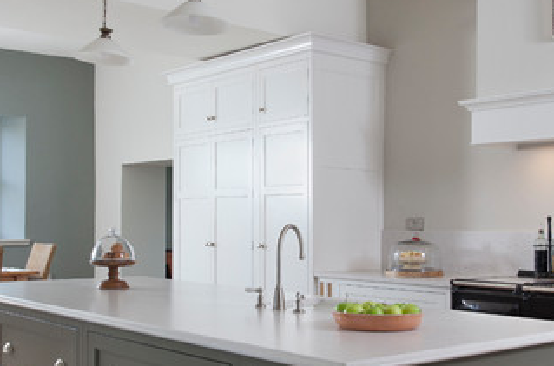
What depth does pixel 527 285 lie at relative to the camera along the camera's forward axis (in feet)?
12.8

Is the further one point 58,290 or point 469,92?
point 469,92

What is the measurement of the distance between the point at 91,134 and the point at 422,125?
493 cm

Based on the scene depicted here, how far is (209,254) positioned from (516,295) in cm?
267

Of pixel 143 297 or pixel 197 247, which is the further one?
pixel 197 247

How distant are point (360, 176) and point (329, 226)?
47 centimetres

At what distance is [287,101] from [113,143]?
3982mm

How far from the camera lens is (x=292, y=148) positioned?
531 centimetres

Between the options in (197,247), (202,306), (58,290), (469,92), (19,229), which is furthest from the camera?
(19,229)

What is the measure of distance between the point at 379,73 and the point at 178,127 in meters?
1.72

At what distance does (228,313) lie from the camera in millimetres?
2773

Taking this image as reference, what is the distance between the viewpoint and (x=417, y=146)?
5420mm

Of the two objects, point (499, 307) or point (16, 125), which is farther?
point (16, 125)

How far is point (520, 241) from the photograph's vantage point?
475 centimetres

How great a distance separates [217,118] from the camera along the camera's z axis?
5.93 m

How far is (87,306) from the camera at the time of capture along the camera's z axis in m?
3.02

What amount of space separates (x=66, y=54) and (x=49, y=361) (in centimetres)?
632

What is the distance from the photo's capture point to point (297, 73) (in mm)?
5303

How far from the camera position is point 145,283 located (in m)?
4.05

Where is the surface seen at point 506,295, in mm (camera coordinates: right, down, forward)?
(1181, 582, 3995)

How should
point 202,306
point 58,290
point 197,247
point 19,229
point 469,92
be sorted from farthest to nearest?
1. point 19,229
2. point 197,247
3. point 469,92
4. point 58,290
5. point 202,306

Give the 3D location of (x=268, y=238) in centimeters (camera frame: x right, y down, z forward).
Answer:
(-6, 39, 547)

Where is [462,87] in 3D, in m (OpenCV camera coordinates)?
(1.22, -0.62, 5.15)
